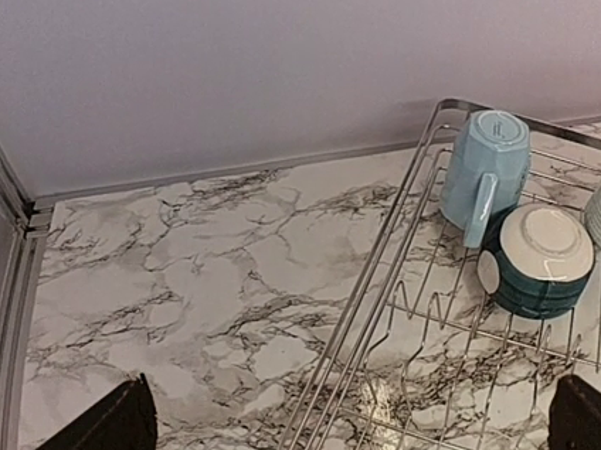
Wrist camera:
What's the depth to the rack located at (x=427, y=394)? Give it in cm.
38.0

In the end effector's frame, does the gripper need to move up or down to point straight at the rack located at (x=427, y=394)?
down

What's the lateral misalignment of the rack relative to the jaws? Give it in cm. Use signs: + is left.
-6.9

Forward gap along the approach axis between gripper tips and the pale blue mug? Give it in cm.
31.8

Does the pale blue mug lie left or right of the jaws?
right

